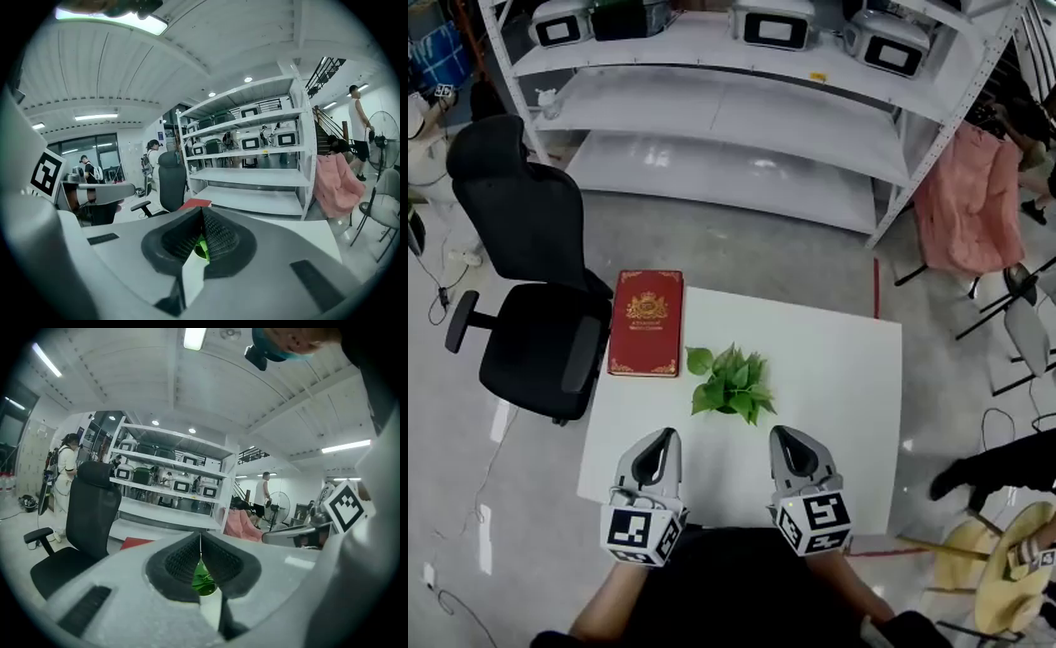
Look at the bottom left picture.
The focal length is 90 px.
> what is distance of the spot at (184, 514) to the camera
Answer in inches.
Roughly 67.4 inches from the viewpoint.
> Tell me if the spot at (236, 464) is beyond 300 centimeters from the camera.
no
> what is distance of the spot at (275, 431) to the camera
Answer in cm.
That's 184.6 centimeters.
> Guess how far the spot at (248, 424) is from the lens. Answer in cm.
197.1 centimeters or so.
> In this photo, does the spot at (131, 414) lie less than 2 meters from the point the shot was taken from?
no
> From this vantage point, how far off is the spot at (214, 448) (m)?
Maybe 1.526 meters.
